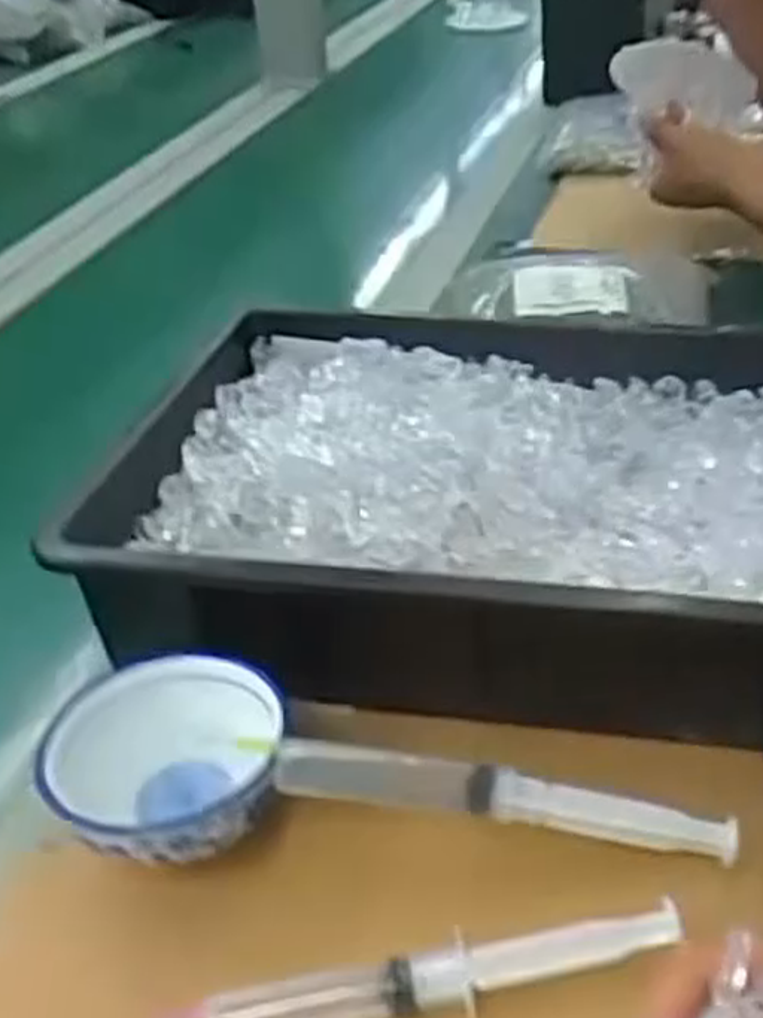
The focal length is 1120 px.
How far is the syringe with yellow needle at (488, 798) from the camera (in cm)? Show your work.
Edge pixels: (236, 744), (738, 826)
True span ≈ 20.8 cm
Span in pixels = √((738 - 236)² + (826 - 744)²) = 509 px
Depth = focal length · true span / span in pixels = 1120 · 20.8 / 509 = 45.8 cm
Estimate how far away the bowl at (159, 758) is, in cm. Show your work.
Edge pixels: (34, 763), (274, 761)
True span ≈ 10.1 cm
Span in pixels = √((274 - 34)² + (763 - 761)²) = 240 px
Depth = focal length · true span / span in pixels = 1120 · 10.1 / 240 = 47.1 cm
